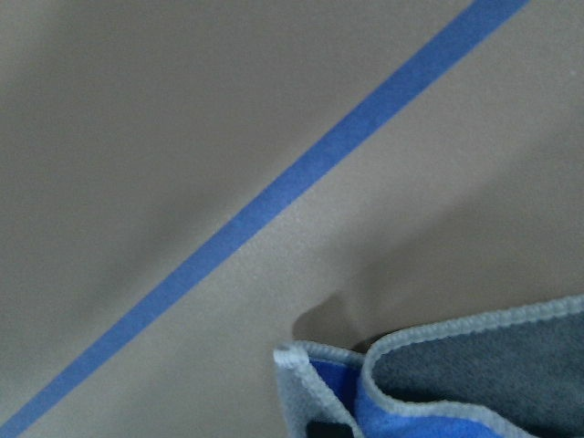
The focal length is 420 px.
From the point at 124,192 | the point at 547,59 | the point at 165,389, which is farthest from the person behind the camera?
the point at 165,389

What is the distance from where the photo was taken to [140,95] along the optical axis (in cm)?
15.0

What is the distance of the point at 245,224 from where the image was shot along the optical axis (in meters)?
0.16

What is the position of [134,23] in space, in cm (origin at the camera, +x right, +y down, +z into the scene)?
(-5.4, -6.6, 14.3)

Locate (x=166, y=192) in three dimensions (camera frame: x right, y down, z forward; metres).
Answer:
(-0.048, -0.010, 0.160)

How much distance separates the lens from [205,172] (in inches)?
6.07

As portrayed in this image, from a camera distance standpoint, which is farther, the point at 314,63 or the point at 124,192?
the point at 124,192

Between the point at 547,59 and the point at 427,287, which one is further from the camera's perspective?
the point at 427,287

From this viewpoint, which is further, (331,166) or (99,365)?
(99,365)

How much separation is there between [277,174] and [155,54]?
2.31 inches

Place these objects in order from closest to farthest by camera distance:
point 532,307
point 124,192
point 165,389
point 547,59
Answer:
point 547,59
point 532,307
point 124,192
point 165,389

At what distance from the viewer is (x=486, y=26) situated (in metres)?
0.12

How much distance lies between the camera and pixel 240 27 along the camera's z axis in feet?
0.44

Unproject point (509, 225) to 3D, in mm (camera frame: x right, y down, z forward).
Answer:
(69, 3, 135)

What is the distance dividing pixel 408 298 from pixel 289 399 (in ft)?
0.18

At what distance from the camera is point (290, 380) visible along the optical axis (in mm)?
146

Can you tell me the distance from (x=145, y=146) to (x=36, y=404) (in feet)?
0.52

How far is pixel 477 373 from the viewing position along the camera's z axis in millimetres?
149

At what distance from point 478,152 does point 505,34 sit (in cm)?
3.4

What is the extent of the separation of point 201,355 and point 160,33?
0.418ft

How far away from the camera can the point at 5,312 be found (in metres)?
0.20

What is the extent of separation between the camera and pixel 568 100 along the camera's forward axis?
4.75 inches

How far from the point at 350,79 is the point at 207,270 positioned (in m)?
0.09
